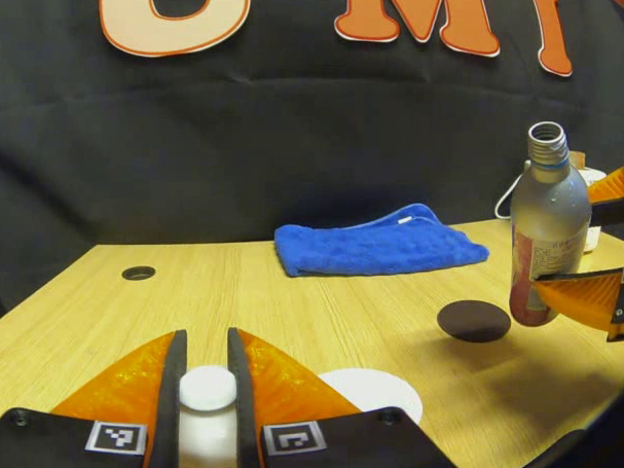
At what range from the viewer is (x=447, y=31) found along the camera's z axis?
0.474 metres

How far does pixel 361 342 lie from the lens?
0.348 m

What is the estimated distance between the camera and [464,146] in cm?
59.8

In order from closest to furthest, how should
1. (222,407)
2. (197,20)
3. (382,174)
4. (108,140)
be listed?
(222,407) < (197,20) < (108,140) < (382,174)

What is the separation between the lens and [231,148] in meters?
0.545

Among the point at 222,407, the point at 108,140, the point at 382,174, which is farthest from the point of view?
the point at 382,174

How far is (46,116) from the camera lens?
418 mm

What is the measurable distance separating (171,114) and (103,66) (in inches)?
6.65

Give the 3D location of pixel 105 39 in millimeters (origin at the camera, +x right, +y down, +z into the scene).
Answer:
(-337, -394, 398)

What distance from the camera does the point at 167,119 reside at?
1.622ft

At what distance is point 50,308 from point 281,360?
395mm

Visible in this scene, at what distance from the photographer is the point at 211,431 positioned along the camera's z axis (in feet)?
0.272

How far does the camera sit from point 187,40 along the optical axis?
1.443 feet

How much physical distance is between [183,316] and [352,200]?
39.6 centimetres

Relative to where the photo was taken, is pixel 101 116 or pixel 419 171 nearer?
pixel 101 116

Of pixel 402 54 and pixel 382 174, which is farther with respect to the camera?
pixel 382 174

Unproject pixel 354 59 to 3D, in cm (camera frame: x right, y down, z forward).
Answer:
(9.7, -33.2, 50.0)

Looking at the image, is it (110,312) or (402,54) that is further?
(402,54)

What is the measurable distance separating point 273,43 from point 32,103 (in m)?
0.471

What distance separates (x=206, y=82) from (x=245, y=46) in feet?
0.328

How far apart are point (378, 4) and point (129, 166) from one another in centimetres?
57.9

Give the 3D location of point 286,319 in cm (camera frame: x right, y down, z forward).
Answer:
(-2.6, 11.9, 39.4)

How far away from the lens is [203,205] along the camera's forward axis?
58.6 cm
